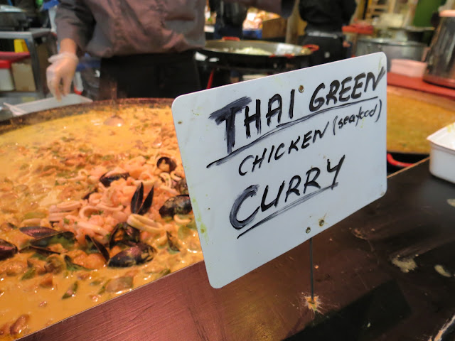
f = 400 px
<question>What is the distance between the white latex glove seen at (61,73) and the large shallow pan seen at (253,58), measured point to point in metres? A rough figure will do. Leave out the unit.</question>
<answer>0.9</answer>
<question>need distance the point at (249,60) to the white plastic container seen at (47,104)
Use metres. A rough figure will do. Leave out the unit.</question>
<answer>1.0</answer>
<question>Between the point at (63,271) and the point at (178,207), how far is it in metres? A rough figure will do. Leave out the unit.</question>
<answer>0.3</answer>
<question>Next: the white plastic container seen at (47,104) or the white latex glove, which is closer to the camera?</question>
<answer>white latex glove</answer>
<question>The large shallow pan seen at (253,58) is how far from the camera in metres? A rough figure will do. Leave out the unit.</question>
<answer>1.9</answer>
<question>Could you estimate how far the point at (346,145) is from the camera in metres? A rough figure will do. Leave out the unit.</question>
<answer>0.8</answer>
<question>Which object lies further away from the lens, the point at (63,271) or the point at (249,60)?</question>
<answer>point at (249,60)</answer>
